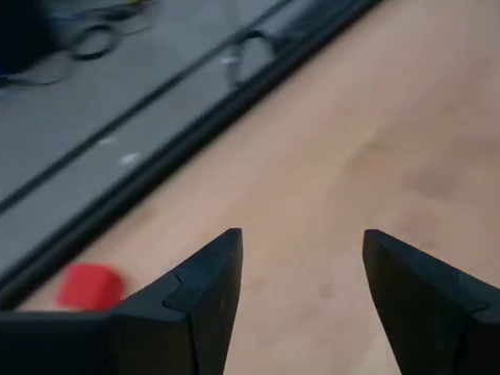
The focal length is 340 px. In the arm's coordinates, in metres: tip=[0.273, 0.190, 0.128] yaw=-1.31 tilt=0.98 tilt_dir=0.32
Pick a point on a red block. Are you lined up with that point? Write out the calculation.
Red block: pixel (90, 285)
Going straight down, the gripper lands at: (307, 341)
Error right in the image ≈ -0.140 m
Error up in the image ≈ 0.030 m
Image right, in the arm's axes = (cos(yaw), sin(yaw)) = (cos(-1.31), sin(-1.31)) = (0.258, -0.966)
Image up, in the arm's axes = (-sin(yaw), cos(yaw)) = (0.966, 0.258)
Move = error right · image right + error up · image up = -0.140 · (0.258, -0.966) + 0.030 · (0.966, 0.258) = (-0.007, 0.143) m
Target = tip + move = (0.273, 0.190) + (-0.007, 0.143) = (0.266, 0.333) m
Distance to move = √((-0.007)² + 0.143²) = 0.143 m
Lined up (within 0.02 m)? 0.143 ≥ 0.02, so no
